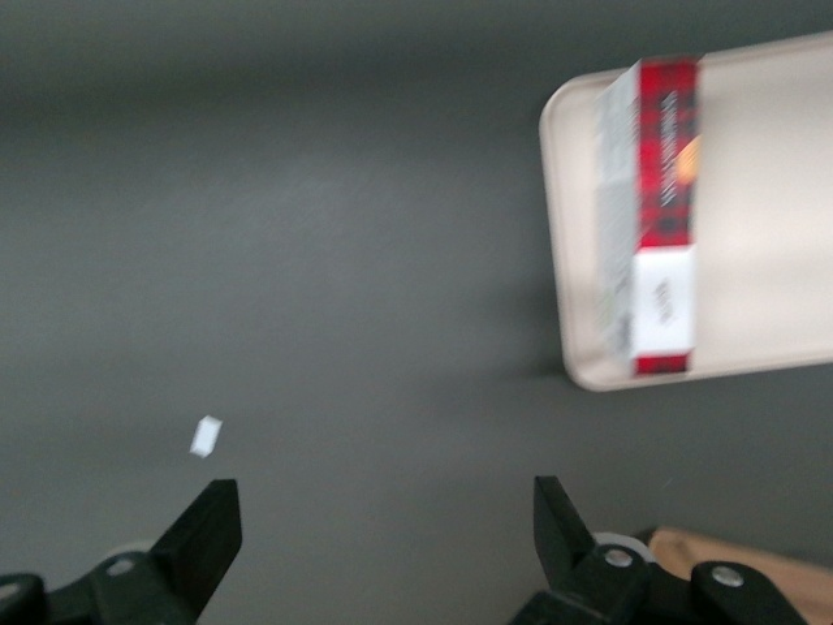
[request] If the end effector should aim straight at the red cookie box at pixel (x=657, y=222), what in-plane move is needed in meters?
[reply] right 0.178 and up 0.088
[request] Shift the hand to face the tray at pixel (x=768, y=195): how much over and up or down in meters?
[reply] right 0.309 and up 0.112
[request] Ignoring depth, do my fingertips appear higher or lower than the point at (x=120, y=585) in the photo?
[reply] higher
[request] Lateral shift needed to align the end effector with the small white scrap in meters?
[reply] left 0.200
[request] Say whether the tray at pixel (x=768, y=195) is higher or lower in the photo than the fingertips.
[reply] higher
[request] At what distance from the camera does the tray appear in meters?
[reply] 0.425
